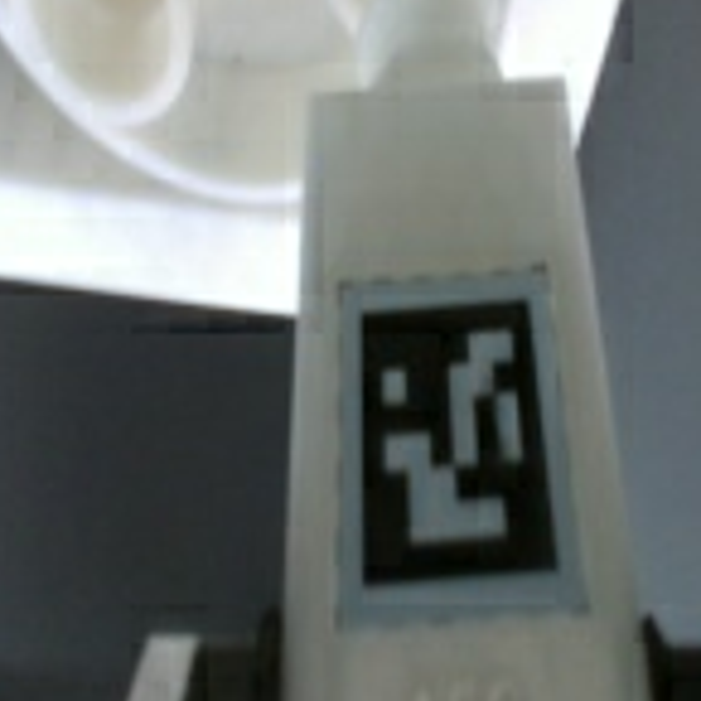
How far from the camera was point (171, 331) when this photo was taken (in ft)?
0.79

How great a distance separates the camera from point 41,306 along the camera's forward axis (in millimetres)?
236

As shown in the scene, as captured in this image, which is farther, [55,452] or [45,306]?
[55,452]

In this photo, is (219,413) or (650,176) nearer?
(650,176)

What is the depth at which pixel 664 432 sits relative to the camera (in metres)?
0.26

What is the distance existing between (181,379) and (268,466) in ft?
0.13

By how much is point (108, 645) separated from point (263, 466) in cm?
12.2

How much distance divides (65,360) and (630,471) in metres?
0.20

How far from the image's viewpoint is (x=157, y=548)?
311 mm

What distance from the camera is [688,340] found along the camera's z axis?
0.776 ft

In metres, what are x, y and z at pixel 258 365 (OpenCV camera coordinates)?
(-0.029, 0.003, 0.248)

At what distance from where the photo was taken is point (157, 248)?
0.18 meters

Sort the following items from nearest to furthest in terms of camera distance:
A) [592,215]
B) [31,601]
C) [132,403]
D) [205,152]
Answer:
1. [205,152]
2. [592,215]
3. [132,403]
4. [31,601]

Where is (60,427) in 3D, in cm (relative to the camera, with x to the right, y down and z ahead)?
(-9.8, 1.4, 26.8)

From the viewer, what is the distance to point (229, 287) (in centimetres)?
18.2

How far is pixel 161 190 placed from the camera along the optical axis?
6.67 inches

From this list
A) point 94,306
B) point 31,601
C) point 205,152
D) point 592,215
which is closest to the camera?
point 205,152

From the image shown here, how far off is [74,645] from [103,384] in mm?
131

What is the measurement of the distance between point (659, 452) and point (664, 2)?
0.12 m

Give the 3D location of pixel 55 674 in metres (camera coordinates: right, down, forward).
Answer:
(-0.137, 0.085, 0.375)

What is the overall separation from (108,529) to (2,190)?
14.7cm

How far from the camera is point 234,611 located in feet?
1.11

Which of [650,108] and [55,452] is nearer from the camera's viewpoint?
[650,108]
